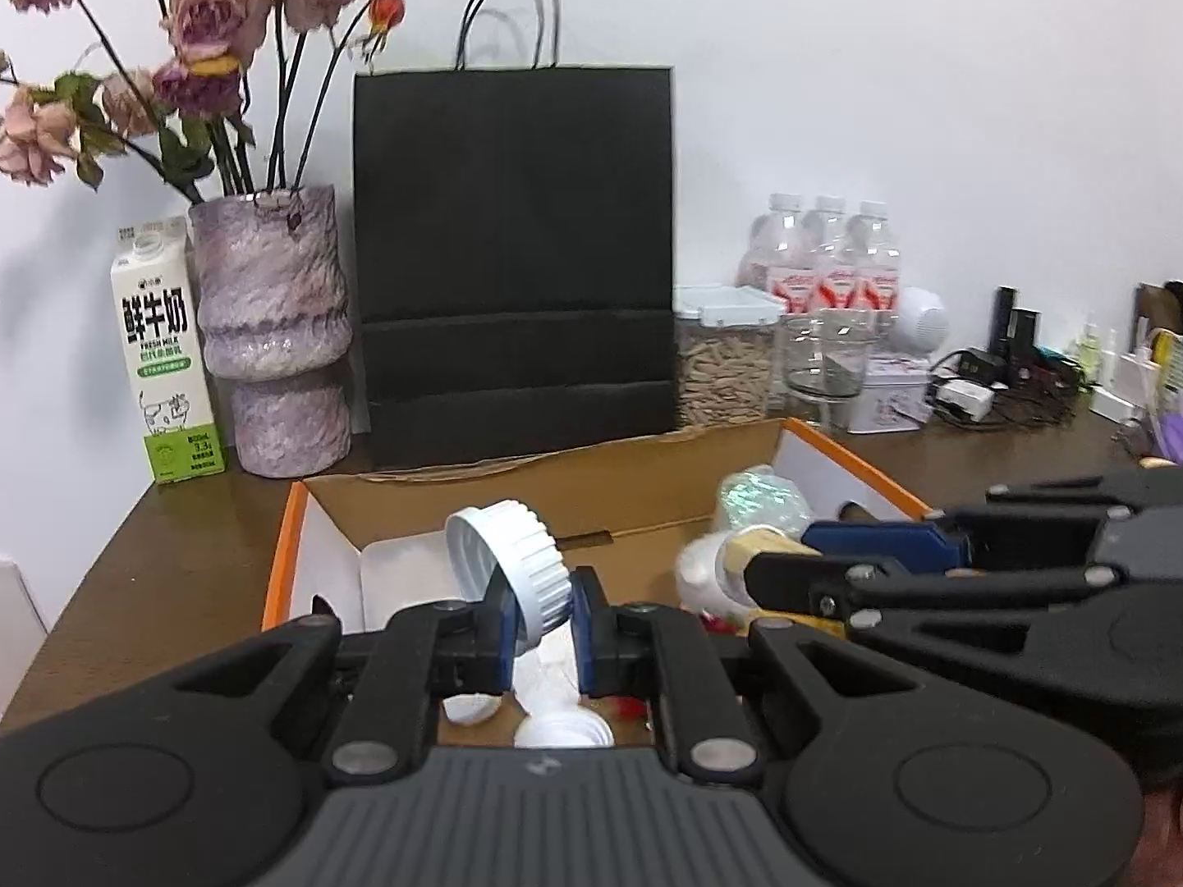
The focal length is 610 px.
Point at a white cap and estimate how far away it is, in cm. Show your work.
Pixel: (509, 567)
Edge pixels: (465, 508), (552, 627)
Size in the image = √((552 − 465)² + (627 − 508)²) = 147 px
True size ≈ 3.6 cm
Distance = focal length × true size ÷ size in the image = 610 × 3.6 ÷ 147 = 14.9 cm
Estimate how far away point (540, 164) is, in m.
0.443
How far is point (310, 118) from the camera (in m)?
0.484
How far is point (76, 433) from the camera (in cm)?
55.5
